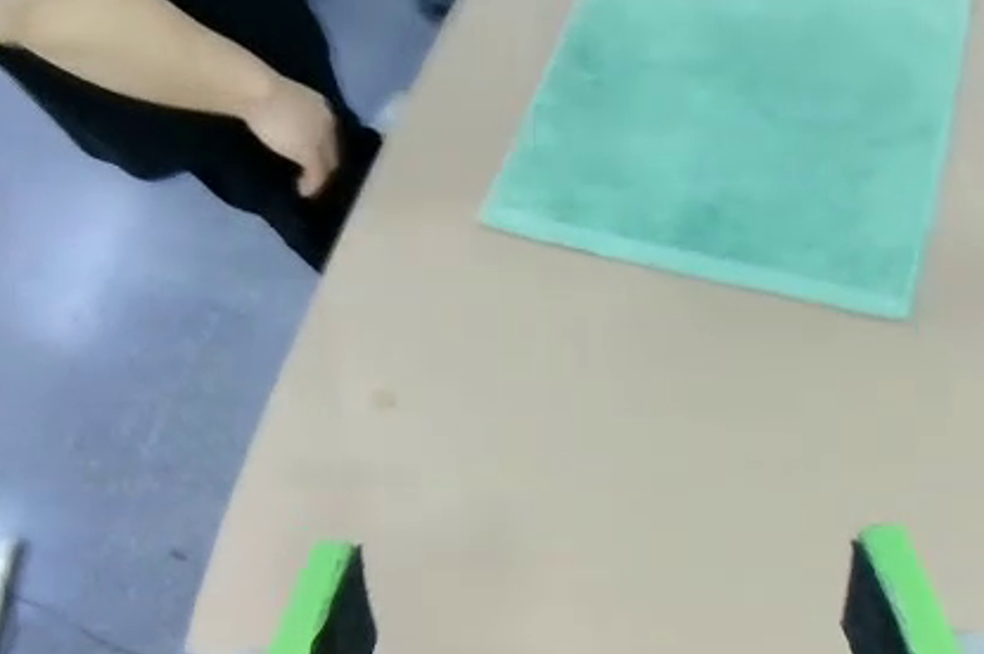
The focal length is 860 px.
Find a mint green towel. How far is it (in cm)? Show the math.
Location: (740, 124)
Endpoints: (549, 68), (944, 151)
Size in the image = sqrt((944 - 549)^2 + (151 - 68)^2) = 404 px
True size: about 34.2 cm
Distance = focal length * true size / size in the image = 860 * 34.2 / 404 = 72.8 cm
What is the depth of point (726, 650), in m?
0.56
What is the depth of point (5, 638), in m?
1.61
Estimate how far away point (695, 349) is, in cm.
63.0
